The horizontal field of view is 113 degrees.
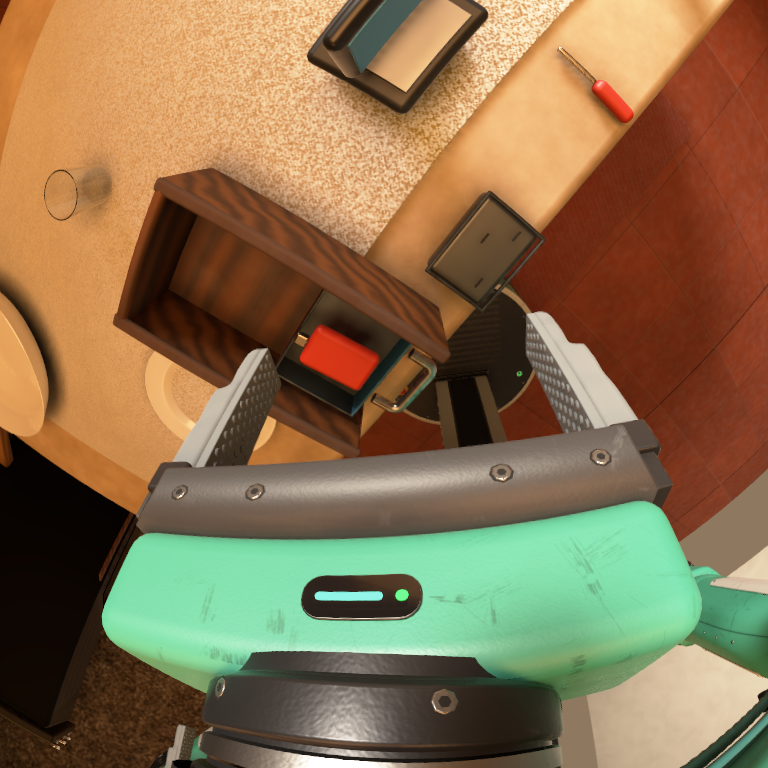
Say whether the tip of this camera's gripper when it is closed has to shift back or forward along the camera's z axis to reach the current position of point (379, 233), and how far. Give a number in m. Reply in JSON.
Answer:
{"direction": "forward", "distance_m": 0.315}

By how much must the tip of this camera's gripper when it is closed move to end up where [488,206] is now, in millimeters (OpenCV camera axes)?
(123, -204, 268)

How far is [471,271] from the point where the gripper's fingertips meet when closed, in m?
0.361

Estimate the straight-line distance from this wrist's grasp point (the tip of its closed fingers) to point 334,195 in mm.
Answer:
371

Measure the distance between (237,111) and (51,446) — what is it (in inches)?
37.74

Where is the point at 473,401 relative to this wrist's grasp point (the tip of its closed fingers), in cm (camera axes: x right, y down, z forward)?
(27.1, 6.9, 101.2)

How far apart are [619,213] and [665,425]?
1.252m

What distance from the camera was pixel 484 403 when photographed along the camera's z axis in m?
1.158

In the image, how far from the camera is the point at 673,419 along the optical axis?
1.735 m

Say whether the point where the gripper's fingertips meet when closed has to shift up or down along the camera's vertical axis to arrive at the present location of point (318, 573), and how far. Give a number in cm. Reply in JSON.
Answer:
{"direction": "down", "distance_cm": 4.6}

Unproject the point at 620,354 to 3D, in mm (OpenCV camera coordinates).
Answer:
(1071, -134, 1530)

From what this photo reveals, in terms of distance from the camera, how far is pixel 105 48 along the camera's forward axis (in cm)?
29.9

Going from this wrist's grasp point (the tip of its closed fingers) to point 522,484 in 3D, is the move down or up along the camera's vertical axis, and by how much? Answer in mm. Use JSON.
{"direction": "down", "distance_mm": 33}

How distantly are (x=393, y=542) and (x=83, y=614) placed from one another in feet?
5.253

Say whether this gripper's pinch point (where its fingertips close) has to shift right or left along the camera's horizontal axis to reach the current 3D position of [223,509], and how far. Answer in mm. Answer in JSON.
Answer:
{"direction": "left", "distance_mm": 39}

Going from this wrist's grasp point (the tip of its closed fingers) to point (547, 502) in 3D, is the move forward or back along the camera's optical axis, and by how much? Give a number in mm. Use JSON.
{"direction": "back", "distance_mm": 102}

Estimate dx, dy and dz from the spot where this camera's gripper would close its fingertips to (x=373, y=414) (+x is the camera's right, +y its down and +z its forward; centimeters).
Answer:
(-2.3, 6.6, 49.3)

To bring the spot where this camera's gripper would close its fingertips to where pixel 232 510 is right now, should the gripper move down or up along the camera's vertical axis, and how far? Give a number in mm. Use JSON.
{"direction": "down", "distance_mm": 41}

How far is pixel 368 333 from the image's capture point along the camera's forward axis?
527 millimetres

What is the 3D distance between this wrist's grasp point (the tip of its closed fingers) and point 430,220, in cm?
37.1
